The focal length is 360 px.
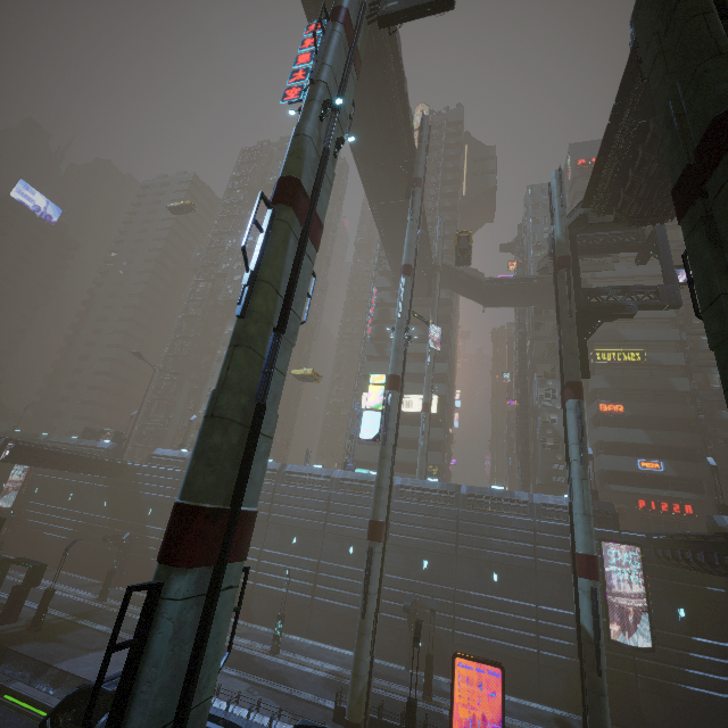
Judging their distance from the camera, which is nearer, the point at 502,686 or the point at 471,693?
the point at 502,686

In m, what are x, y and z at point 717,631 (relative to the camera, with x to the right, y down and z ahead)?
(23.73, 18.00, 24.45)

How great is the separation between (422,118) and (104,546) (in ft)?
178

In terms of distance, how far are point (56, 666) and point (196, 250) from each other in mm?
70661

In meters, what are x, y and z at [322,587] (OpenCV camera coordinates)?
(-3.65, 19.63, 31.97)

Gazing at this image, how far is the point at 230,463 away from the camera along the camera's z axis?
26.2 feet

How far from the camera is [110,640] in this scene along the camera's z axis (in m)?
5.86

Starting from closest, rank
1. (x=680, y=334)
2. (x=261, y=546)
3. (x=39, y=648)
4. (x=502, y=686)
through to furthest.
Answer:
1. (x=502, y=686)
2. (x=39, y=648)
3. (x=261, y=546)
4. (x=680, y=334)

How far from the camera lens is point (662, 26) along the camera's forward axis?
10.1m

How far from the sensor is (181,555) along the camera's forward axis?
22.6 feet

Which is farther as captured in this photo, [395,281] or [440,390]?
[395,281]

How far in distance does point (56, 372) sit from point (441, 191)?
84260 millimetres

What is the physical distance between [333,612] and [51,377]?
254 feet

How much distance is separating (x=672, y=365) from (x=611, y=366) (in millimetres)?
5834

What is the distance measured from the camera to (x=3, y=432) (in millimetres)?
51969

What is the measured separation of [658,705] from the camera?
23.8m

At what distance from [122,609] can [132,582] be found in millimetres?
41153

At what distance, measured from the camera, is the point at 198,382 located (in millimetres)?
63500

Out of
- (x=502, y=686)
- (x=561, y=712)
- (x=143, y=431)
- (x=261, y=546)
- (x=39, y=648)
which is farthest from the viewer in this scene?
(x=143, y=431)

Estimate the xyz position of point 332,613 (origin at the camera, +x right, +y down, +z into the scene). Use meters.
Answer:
(-2.67, 21.35, 31.12)

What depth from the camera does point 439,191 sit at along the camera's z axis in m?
59.1

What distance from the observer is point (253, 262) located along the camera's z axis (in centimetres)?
926

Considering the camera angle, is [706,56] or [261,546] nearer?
[706,56]
